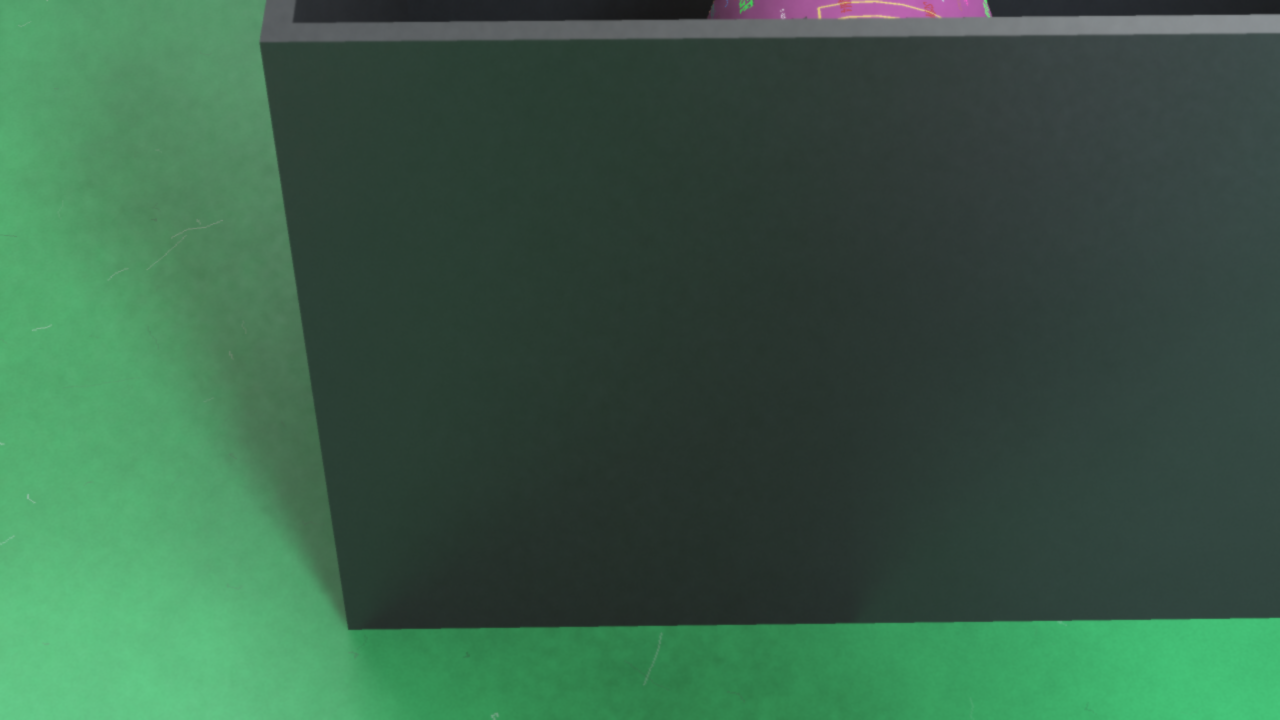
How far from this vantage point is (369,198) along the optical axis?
417 mm

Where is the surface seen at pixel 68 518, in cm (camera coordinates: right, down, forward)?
(-13.8, 3.8, 53.6)

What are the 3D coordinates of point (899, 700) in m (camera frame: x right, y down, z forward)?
(0.058, 0.076, 0.500)

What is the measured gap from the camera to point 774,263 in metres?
0.431

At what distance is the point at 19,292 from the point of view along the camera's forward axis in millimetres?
590

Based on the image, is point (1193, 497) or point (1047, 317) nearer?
point (1047, 317)

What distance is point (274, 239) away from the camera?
23.78 inches

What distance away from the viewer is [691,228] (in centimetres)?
42.4

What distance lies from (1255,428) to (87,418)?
11.13 inches

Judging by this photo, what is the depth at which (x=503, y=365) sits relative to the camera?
450 millimetres

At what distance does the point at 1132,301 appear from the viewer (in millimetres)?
440

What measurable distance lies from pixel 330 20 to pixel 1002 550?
0.187 meters

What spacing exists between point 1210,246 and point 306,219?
6.83 inches

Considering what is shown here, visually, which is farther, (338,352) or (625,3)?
(625,3)

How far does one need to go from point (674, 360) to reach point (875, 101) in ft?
0.249

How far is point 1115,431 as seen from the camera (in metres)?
0.468

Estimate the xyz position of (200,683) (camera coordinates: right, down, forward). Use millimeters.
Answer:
(-99, 73, 502)

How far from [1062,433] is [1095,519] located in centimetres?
3.1

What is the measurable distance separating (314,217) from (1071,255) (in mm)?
146

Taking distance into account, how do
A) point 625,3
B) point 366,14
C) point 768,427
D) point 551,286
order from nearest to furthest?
point 551,286, point 768,427, point 366,14, point 625,3

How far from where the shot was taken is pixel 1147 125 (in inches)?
16.06

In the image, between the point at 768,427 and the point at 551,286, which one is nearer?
the point at 551,286

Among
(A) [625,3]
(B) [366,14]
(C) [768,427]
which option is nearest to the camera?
(C) [768,427]
